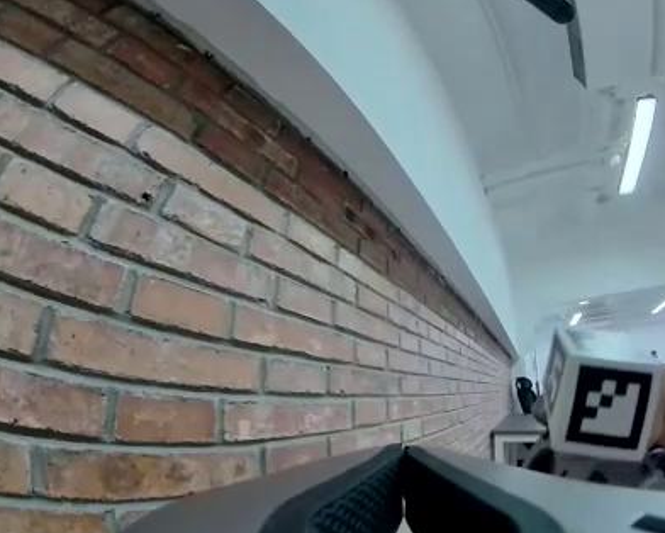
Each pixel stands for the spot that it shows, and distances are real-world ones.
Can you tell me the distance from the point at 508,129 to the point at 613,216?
71.49 inches

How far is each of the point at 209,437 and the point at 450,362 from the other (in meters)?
0.862

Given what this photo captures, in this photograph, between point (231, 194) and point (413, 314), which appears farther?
point (413, 314)

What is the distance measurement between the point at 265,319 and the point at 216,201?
0.565 ft

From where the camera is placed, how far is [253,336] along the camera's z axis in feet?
1.096

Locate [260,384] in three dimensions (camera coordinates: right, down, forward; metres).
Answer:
(-0.099, 0.148, 0.316)

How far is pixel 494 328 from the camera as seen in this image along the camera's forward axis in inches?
56.51

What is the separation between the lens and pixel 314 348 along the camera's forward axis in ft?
1.322

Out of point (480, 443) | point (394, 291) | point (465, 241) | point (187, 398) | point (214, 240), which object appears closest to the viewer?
point (187, 398)

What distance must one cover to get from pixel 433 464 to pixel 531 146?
2918mm

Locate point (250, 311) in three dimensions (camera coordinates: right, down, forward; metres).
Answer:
(-0.110, 0.057, 0.343)

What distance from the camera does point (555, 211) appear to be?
230.7 cm

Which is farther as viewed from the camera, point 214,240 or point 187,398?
point 214,240

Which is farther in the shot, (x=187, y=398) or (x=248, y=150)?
(x=248, y=150)

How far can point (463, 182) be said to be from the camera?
46.19 inches

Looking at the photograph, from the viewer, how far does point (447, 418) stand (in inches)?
27.94

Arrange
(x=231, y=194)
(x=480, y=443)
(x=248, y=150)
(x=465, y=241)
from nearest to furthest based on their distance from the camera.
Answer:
(x=231, y=194) → (x=248, y=150) → (x=465, y=241) → (x=480, y=443)

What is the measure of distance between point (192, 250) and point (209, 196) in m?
0.081

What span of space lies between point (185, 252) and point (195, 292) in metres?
0.049

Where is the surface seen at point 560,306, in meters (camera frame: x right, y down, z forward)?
(2.910, 0.395, 2.451)

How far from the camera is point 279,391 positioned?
331 millimetres

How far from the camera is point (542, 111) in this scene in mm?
1661

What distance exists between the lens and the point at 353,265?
546 mm
